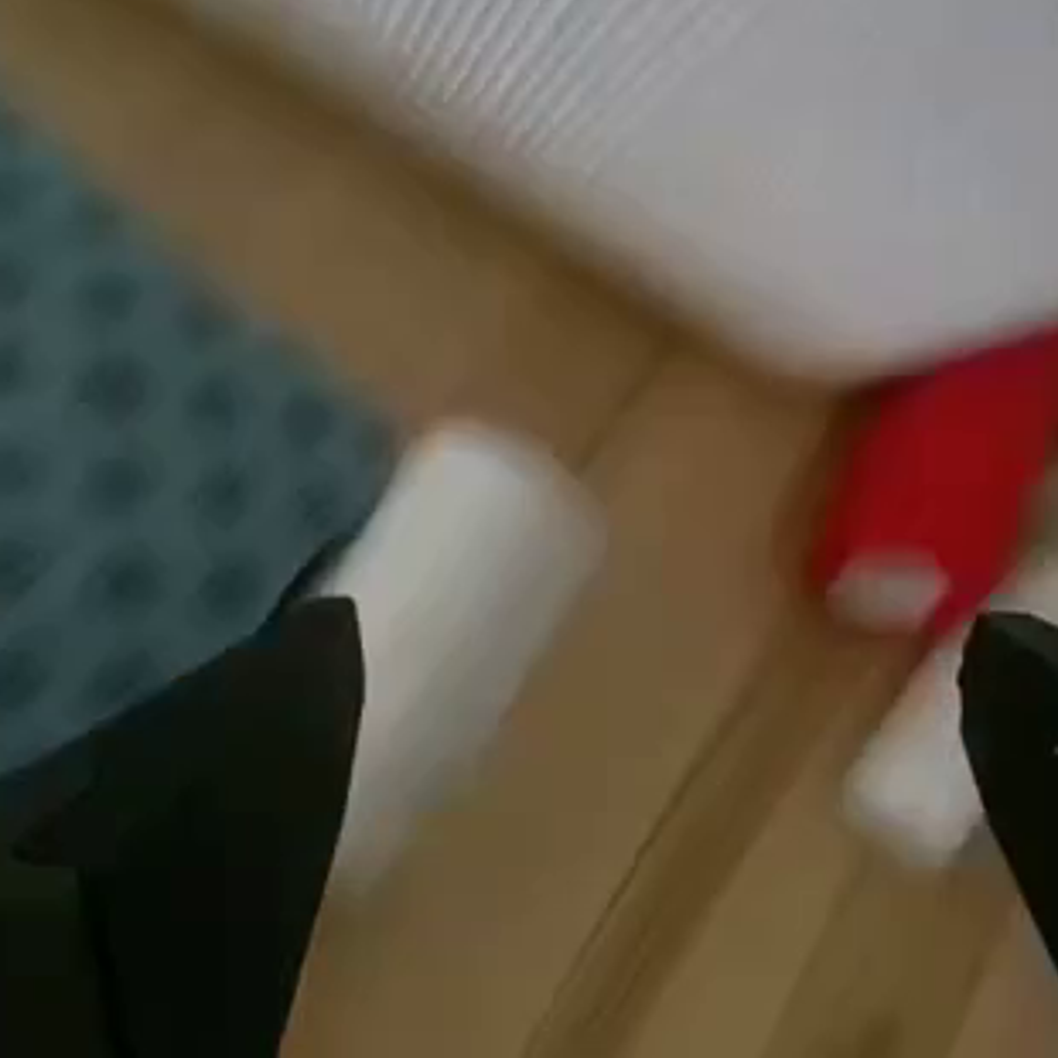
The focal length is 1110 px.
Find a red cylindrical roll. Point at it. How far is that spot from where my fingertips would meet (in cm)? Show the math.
Where the fingertips would meet: at (664, 647), depth: about 11.0 cm
Red cylindrical roll: at (967, 424), depth: about 24.1 cm
Forward = object depth - fingertip depth = 24.1 - 11.0 = 13.1 cm
Right of the fingertips: about 7.8 cm
Down from the fingertips: about -2.5 cm
Straight-line distance = sqrt(forward^2 + right^2 + down^2) = sqrt(13.1^2 + 7.8^2 + (-2.5)^2) = 15.4 cm
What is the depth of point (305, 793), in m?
0.088
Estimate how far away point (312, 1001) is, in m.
0.181
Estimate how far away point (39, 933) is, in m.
0.052
